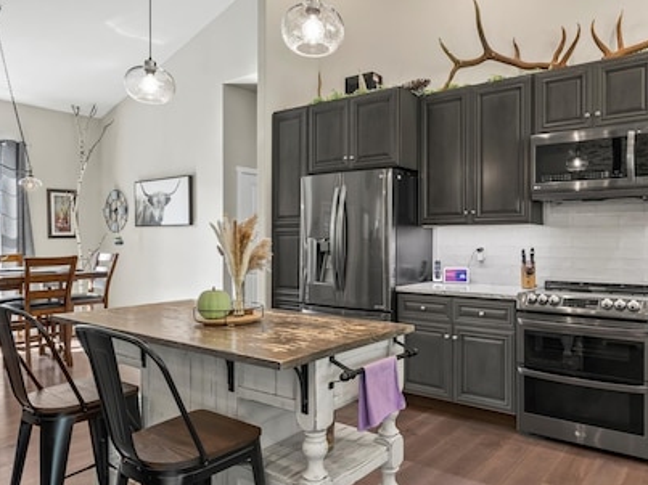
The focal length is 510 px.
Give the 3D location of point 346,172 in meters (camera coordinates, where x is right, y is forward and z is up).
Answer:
(0.19, 4.07, 0.56)

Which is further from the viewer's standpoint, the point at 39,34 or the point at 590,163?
the point at 39,34

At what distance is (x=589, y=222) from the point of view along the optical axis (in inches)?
138

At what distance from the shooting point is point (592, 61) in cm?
325

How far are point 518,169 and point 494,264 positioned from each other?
823 millimetres

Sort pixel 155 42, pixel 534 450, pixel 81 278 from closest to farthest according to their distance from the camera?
1. pixel 534 450
2. pixel 81 278
3. pixel 155 42

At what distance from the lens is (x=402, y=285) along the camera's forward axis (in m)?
3.90

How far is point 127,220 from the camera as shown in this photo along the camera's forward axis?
301 inches

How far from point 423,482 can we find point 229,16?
5.52 m

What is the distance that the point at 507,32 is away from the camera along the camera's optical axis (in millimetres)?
3934

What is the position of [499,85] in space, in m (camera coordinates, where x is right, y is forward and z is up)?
(1.31, 3.63, 1.17)

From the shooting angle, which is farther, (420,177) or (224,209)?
(224,209)

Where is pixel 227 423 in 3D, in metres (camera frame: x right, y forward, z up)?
(-0.34, 1.88, -0.65)

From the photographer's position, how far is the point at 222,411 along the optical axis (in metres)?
2.08

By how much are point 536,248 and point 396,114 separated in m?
1.49

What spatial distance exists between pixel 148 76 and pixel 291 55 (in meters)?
1.80

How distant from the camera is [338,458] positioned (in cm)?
199

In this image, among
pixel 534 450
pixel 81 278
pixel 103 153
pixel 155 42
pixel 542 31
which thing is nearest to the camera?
pixel 534 450

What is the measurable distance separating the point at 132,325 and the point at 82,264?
6209mm

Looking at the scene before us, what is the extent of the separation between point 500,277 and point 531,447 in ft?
4.36

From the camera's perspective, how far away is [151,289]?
7135 millimetres

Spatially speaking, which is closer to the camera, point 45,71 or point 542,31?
point 542,31

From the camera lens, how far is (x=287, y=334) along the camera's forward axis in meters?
1.96
